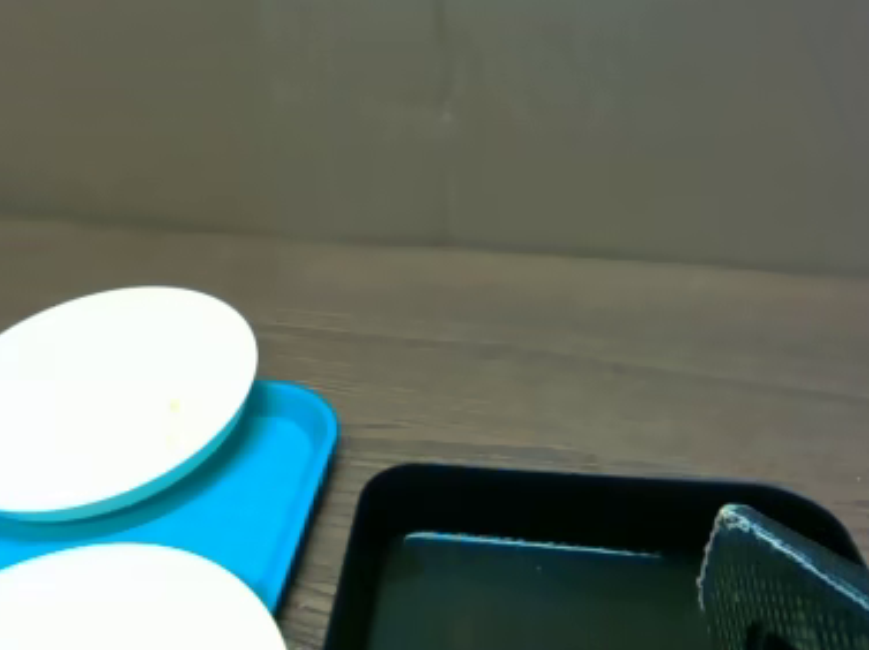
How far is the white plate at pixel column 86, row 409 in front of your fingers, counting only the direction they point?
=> roughly 29 centimeters
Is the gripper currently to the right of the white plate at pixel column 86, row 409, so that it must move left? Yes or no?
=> yes
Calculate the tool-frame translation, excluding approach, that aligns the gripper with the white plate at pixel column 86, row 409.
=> 15 centimeters left; 18 centimeters down
